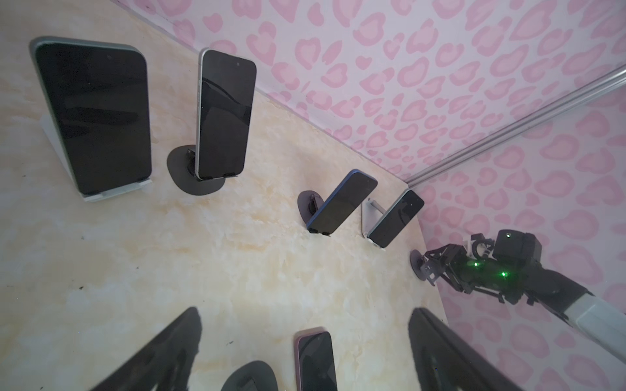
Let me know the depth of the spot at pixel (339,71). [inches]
21 inches

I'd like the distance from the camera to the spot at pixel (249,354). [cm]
29 centimetres

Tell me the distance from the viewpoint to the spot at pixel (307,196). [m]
0.48 metres

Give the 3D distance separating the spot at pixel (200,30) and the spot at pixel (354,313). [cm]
62 centimetres

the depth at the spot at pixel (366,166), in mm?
716 millimetres

